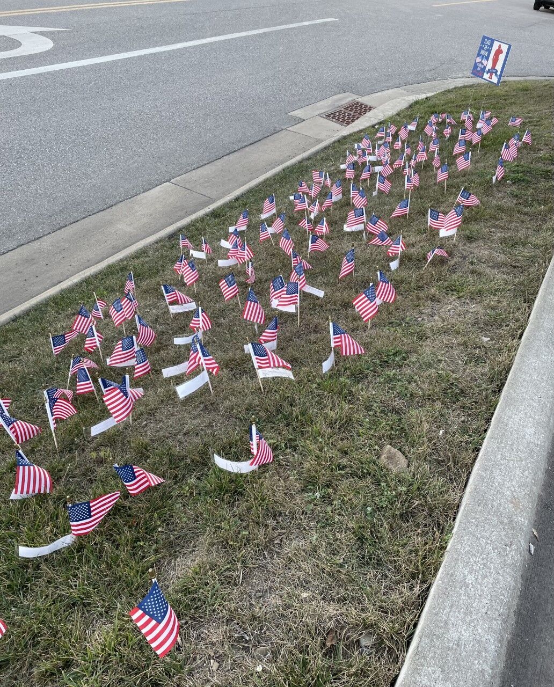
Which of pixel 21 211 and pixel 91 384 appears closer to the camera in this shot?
pixel 91 384

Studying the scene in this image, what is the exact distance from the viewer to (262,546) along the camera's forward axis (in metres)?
2.50

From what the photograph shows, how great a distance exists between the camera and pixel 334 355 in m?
3.68

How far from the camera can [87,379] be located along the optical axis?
3.39 m

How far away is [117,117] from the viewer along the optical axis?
898cm

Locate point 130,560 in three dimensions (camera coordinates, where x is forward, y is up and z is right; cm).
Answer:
(245, -104, -70)

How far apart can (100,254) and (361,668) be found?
4.78 m

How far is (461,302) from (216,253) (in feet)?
8.32

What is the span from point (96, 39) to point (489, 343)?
1343cm

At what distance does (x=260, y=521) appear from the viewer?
2.61 m

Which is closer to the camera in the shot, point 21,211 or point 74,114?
point 21,211

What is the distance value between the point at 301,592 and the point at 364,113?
29.8ft

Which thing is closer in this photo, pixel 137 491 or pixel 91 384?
pixel 137 491

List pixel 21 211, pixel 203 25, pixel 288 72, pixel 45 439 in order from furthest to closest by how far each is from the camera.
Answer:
pixel 203 25 > pixel 288 72 > pixel 21 211 > pixel 45 439

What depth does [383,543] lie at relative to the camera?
2461 mm

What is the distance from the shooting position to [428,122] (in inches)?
305

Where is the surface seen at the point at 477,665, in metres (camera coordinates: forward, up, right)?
(2.03, -1.27, 0.79)

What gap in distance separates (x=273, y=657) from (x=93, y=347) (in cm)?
262

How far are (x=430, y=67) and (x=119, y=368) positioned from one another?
1179 centimetres

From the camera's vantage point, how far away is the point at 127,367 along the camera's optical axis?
3875 mm

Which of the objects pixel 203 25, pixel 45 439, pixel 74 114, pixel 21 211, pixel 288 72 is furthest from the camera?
pixel 203 25

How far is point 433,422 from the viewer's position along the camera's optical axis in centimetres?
311

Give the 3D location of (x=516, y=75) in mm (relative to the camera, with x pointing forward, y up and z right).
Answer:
(11430, 5956, 5312)
